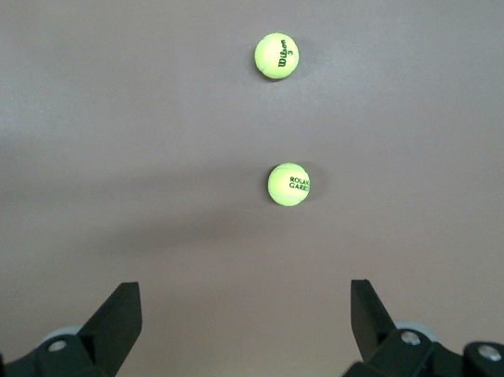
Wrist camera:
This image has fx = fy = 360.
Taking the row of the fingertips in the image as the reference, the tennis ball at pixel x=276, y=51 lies above it.
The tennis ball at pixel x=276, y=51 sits 43cm from the gripper's fingertips.
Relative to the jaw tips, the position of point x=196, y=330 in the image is lower.
